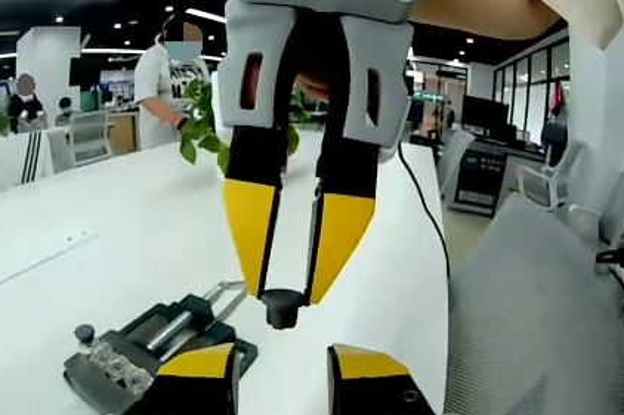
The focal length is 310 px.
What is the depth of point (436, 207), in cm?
69.5
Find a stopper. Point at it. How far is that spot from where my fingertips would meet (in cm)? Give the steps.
Where the fingertips would meet: pixel (284, 361), depth ~ 11.6 cm
Stopper: pixel (280, 304), depth ~ 12.2 cm
Forward = object depth - fingertip depth = 12.2 - 11.6 = 0.6 cm
Right of the fingertips ~ -0.2 cm
Down from the fingertips ~ -2.2 cm
Total distance = sqrt(forward**2 + right**2 + down**2) = sqrt(0.6**2 + (-0.2)**2 + (-2.2)**2) = 2.3 cm
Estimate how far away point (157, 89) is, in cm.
139.5
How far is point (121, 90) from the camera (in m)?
4.765
